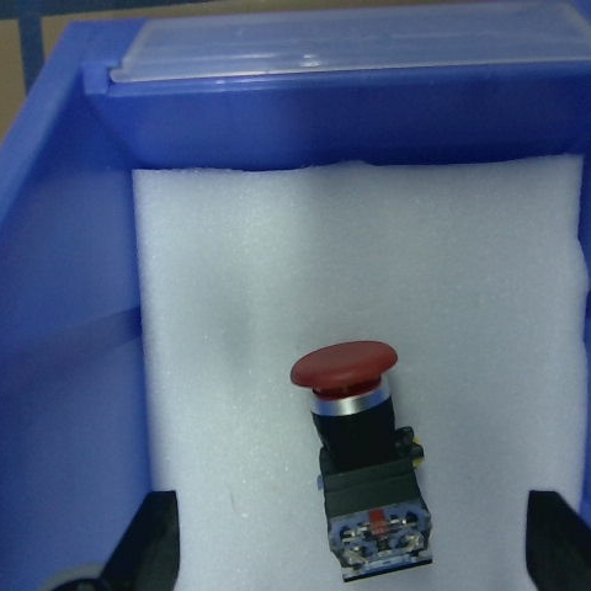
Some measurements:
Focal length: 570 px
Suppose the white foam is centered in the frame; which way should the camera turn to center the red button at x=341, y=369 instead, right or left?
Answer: left
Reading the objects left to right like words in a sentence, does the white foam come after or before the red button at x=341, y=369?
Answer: after
